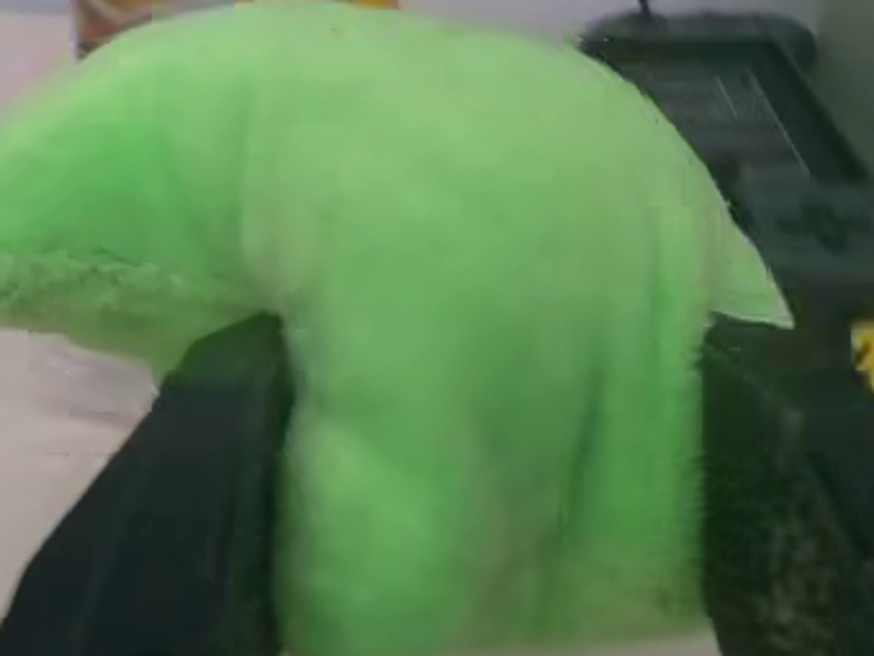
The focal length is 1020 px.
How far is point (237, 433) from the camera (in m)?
0.072
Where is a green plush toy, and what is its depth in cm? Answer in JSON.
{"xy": [492, 253], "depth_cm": 8.3}
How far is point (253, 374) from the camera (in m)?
0.080
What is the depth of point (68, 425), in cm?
25.8
